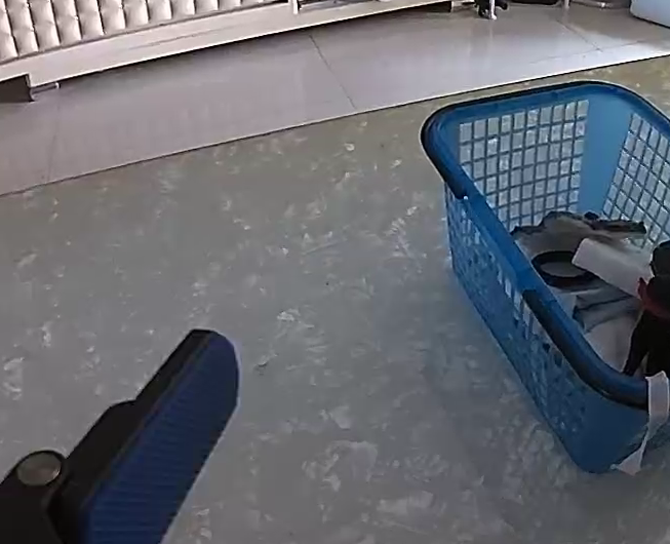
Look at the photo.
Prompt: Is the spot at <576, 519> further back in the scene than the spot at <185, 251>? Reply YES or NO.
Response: NO

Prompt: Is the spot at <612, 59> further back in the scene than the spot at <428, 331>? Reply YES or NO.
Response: YES

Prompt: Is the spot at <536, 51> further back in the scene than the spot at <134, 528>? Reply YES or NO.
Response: YES

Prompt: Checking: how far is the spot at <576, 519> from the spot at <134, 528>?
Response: Best guess: 12.6 inches.

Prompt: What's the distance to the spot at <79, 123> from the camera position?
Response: It's about 57.1 inches away.

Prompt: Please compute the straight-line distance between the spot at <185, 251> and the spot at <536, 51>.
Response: About 54.9 inches apart.

